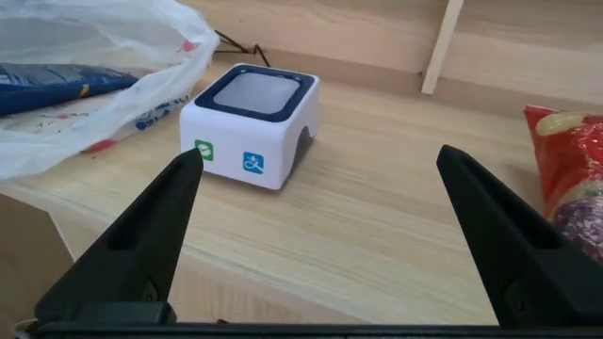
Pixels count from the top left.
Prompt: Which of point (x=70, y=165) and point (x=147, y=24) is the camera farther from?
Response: point (x=147, y=24)

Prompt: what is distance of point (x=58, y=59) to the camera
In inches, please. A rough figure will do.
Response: 17

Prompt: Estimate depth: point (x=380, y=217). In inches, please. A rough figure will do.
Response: 10

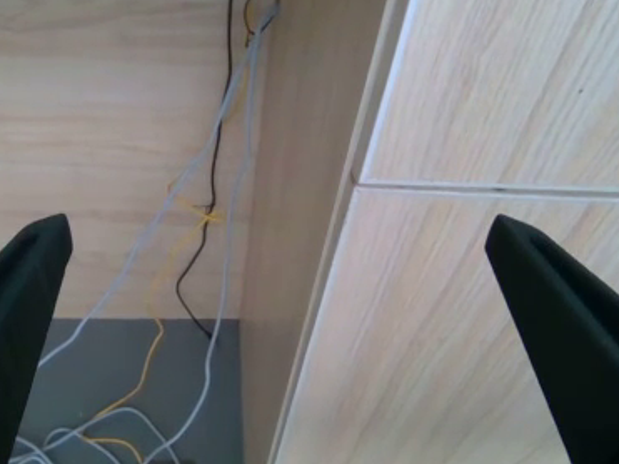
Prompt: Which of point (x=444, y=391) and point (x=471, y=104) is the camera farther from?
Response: point (x=444, y=391)

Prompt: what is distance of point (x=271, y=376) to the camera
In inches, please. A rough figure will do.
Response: 25

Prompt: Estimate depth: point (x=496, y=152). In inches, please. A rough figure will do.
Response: 13

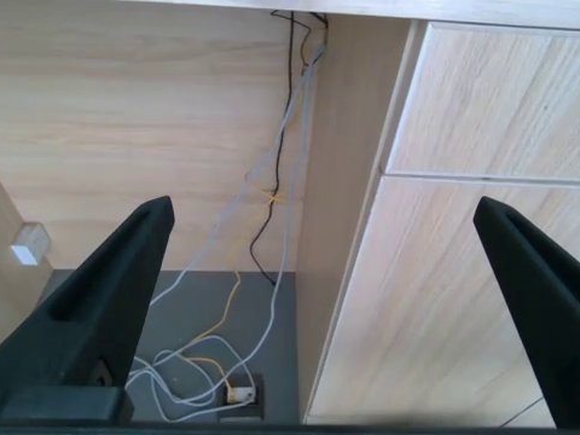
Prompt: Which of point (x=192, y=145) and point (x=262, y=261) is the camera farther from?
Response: point (x=262, y=261)

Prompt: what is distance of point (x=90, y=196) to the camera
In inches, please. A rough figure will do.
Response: 40

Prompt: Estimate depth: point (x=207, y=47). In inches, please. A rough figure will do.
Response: 30

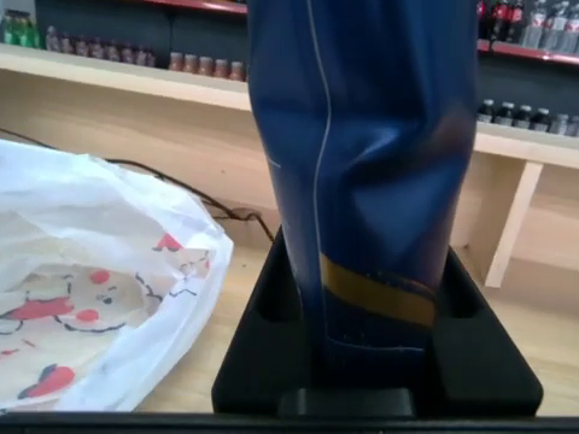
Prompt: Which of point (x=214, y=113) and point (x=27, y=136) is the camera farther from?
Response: point (x=27, y=136)

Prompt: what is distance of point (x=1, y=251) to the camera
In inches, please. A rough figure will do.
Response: 15

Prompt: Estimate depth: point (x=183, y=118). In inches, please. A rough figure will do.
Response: 22

